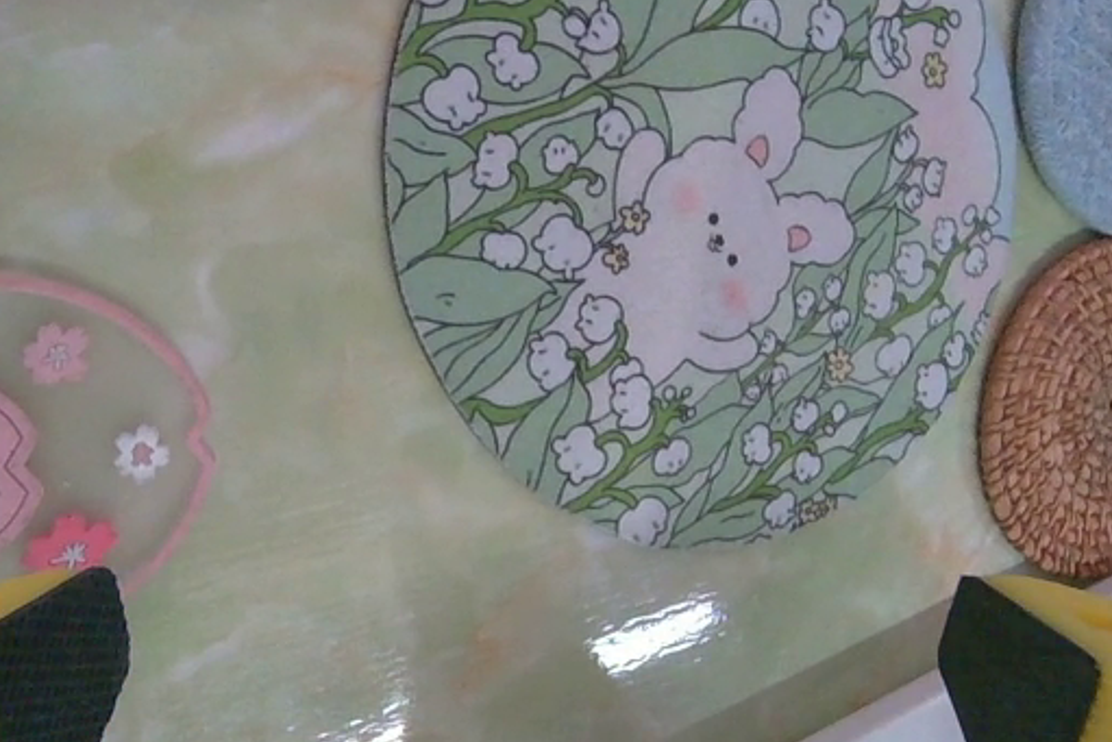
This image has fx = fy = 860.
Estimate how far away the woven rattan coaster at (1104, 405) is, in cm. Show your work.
Physical size: about 10.7 cm
Edge pixels: (1096, 240), (1096, 577)
Size in pixels = 577 - 240 = 337 px
Depth = focal length * physical size / size in pixels = 860 * 10.7 / 337 = 27.3 cm
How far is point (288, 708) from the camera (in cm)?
17.4
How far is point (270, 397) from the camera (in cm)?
16.6
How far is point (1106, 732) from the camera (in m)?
0.069
